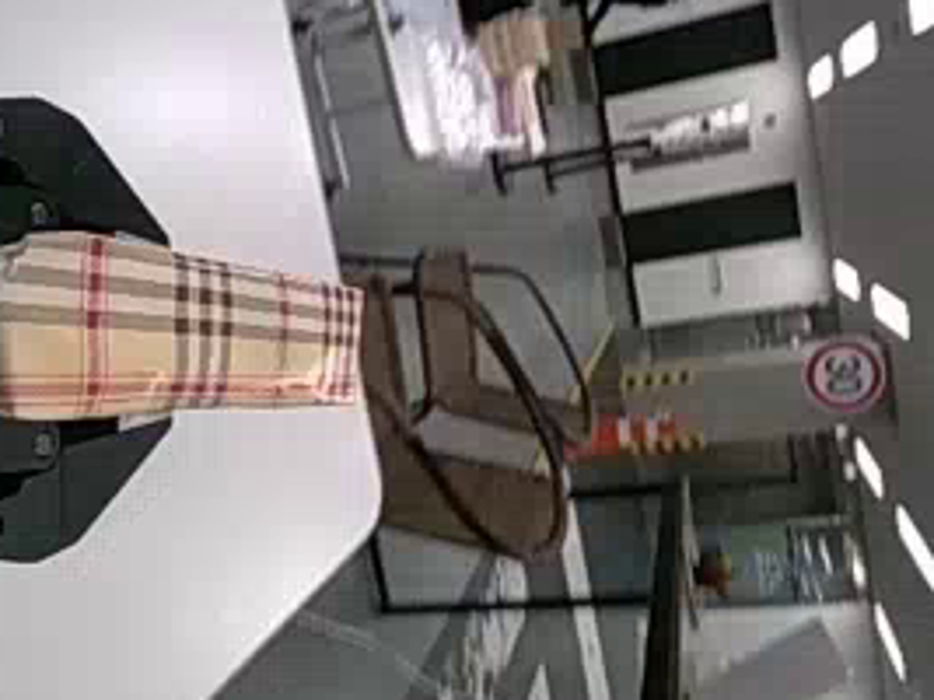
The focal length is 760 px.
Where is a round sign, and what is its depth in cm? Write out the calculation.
Pixel: (844, 369)
Edges: (806, 376), (886, 376)
Apparent size = 886 - 806 = 80 px
Physical size ~ 44.9 cm
Depth = focal length * physical size / apparent size = 760 * 44.9 / 80 = 426.6 cm
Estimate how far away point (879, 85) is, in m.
5.970
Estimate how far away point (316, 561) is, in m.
0.505
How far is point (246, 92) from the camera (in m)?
0.514
